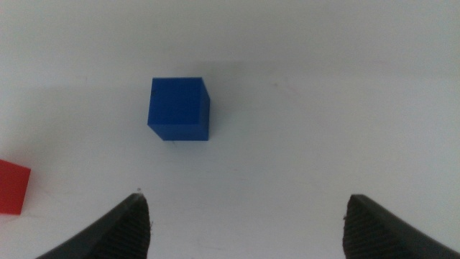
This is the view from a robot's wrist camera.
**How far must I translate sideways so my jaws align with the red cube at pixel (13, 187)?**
224 mm to the left

